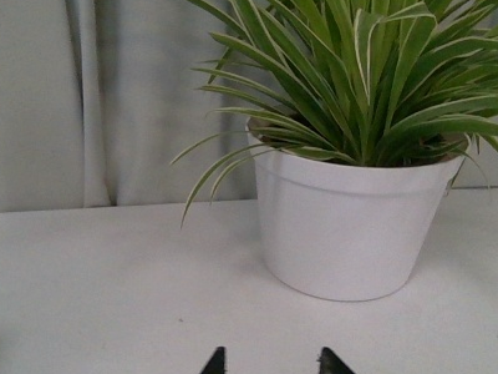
width across the white pot at (342, 227) (mm) = 139
the white pot at (342, 227) range from camera (mm) = 382
